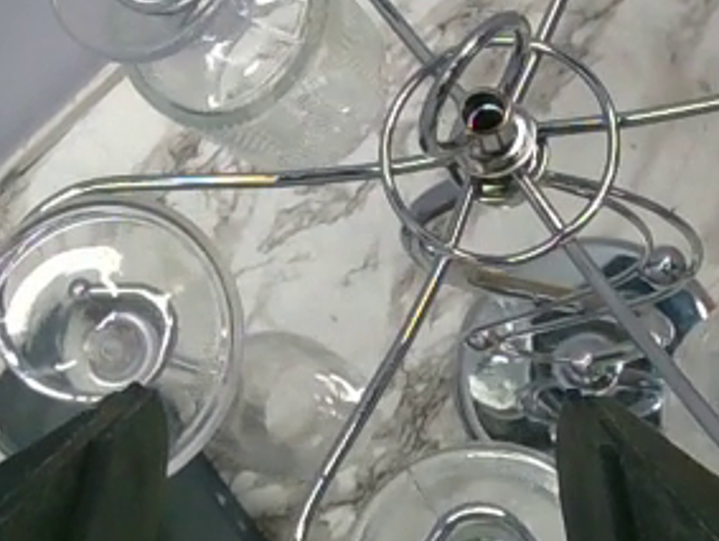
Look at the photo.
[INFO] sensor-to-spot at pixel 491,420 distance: 52.2 cm.
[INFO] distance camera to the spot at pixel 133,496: 13.2 cm.
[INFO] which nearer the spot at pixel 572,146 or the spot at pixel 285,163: The spot at pixel 285,163.
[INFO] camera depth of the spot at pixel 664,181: 54.9 cm.
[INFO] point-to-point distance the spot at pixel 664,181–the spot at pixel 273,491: 28.0 cm.
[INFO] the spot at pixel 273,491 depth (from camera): 56.4 cm.
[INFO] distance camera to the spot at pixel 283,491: 56.2 cm.
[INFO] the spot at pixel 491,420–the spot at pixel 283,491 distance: 12.8 cm.
